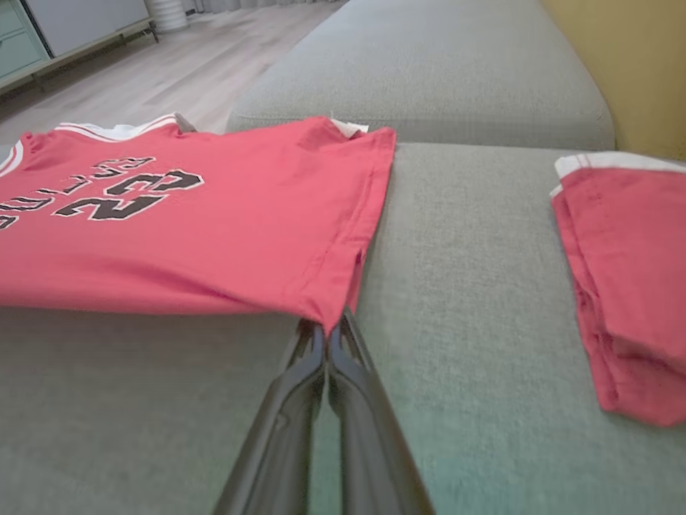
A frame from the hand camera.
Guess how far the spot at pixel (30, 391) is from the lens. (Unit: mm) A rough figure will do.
~158mm
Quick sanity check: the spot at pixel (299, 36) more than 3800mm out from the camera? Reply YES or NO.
NO
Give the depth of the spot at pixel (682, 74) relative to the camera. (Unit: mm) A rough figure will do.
~382mm
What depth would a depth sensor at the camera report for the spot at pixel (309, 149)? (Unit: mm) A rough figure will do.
~297mm
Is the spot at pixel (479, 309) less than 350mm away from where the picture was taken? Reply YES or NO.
YES
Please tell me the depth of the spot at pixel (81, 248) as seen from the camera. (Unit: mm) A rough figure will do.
~177mm
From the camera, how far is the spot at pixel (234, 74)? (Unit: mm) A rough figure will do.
~1807mm
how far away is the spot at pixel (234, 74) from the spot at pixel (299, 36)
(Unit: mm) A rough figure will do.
~690mm
